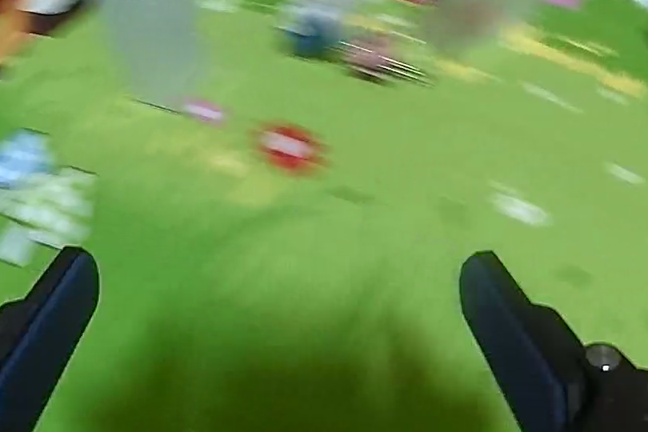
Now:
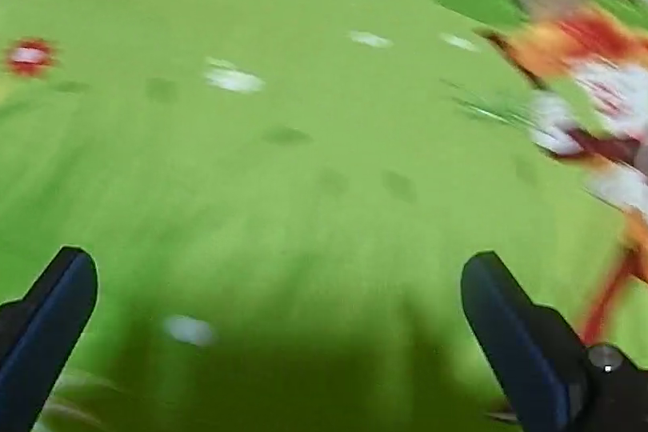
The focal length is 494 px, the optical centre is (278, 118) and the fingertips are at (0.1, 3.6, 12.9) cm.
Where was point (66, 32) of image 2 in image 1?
[327, 123]
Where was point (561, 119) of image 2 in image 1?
out of view
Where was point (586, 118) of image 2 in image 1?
out of view
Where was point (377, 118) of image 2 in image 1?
[638, 259]
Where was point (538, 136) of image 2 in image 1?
out of view
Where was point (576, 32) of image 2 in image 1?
out of view
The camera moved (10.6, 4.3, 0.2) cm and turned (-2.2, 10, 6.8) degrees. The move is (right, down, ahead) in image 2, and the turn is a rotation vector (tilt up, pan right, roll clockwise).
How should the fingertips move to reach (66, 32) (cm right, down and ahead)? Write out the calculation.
Match in image 1: (327, 123)
Lens distortion: too large to triangulate
Estimated depth ≈ 27.5 cm
Right of the camera ≈ -12.8 cm
Down from the camera ≈ -5.2 cm
From the fingertips = (right, down, depth) - fingertips = (-12.8, -5.2, 27.5) - (0.1, 3.6, 12.9) = (-12.9, -8.8, 14.6) cm
Would closing now pinch that exact spot? no
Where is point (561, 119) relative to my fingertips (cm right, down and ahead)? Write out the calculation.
Match in image 1: out of view, so can't triangulate
Estimated depth ≈ 21.8 cm
Right of the camera ≈ 14.1 cm
Down from the camera ≈ 0.1 cm
From the fingertips = (right, down, depth) - fingertips = (14.1, 0.1, 21.8) - (0.1, 3.6, 12.9) = (14.0, -3.5, 8.9) cm
Would closing now pinch that exact spot? no
